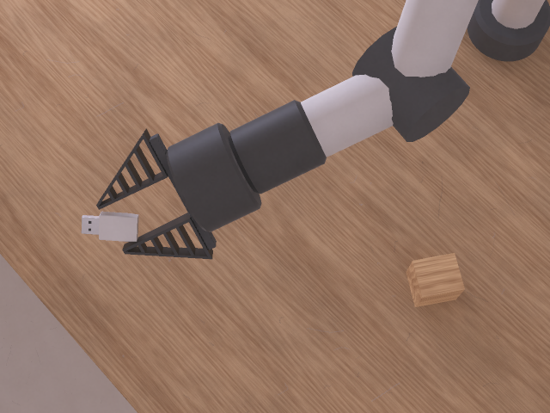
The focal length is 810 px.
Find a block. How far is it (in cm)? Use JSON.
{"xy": [435, 280], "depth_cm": 63.0}
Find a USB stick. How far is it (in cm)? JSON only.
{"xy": [112, 226], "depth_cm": 54.6}
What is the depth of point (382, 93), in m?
0.513
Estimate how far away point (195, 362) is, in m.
0.638
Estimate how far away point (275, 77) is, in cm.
72.8
